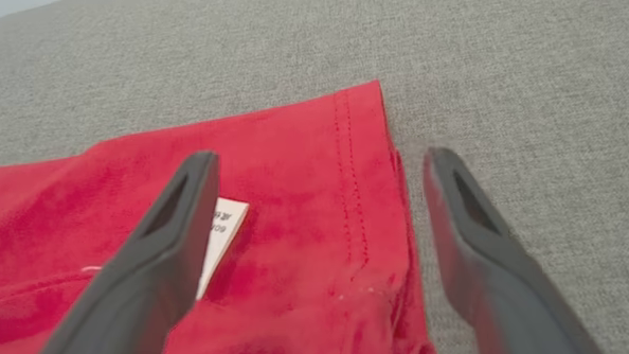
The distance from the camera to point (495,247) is 3 in.
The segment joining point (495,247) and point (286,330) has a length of 3 in.
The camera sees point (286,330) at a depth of 6 in.
